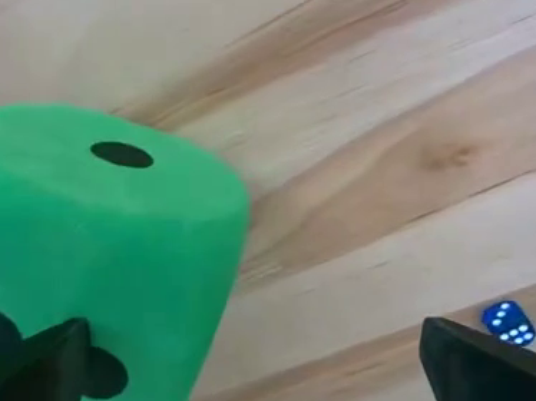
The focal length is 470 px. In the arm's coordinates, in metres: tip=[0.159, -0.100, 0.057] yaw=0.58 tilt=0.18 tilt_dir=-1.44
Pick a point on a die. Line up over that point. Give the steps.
Die: at (506, 321)
Spot straight below the gripper: (259, 205)
Error right in the picture ≈ 0.098 m
Error up in the picture ≈ -0.042 m
Picture right, in the arm's axes = (cos(yaw), sin(yaw)) = (cos(0.58), sin(0.58)) = (0.836, 0.548)
Picture up, in the arm's axes = (-sin(yaw), cos(yaw)) = (-0.548, 0.836)
Move = error right · picture right + error up · picture up = 0.098 · (0.836, 0.548) + (-0.042) · (-0.548, 0.836) = (0.105, 0.019) m
New position = tip + move = (0.159, -0.100) + (0.105, 0.019) = (0.264, -0.081) m
Length of the move = √(0.105² + 0.019²) = 0.107 m
Lined up already (within 0.02 m)? 0.107 ≥ 0.02, so no
